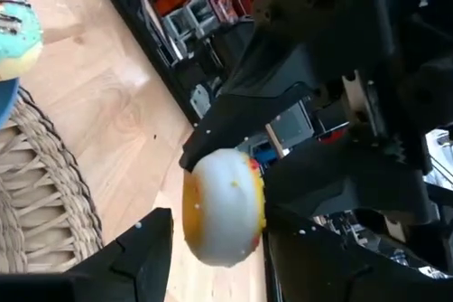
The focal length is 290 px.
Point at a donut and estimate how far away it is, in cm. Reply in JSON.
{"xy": [223, 197], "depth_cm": 8.9}
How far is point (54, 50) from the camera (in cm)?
27.9
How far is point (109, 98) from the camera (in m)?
0.33
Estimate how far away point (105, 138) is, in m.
0.29
